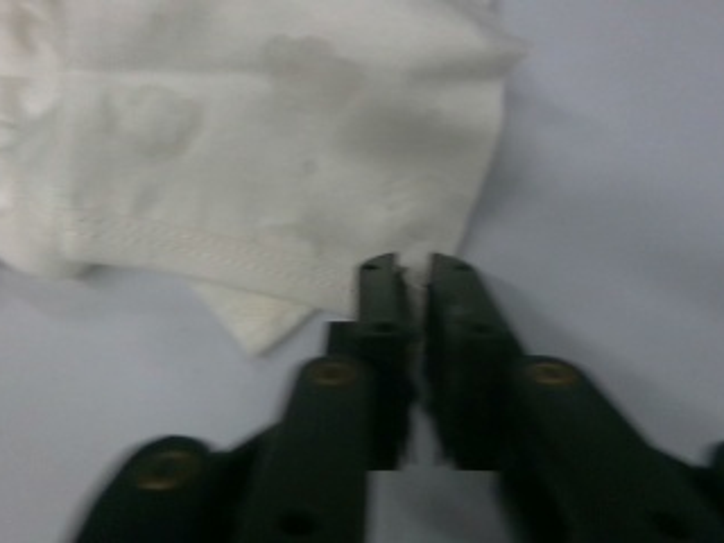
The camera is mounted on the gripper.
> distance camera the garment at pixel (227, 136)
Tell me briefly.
Roughly 3.8 inches.
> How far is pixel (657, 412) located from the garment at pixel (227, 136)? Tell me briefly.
Around 4.0 inches, point to point.
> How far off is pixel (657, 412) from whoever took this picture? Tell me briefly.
Depth: 3.8 inches.
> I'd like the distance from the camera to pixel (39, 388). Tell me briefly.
Maybe 4.5 inches.
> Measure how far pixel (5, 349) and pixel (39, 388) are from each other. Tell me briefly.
0.6 inches or so.
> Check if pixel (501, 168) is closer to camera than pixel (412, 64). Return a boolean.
false
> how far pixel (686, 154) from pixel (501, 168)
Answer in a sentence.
They're about 1.7 inches apart.
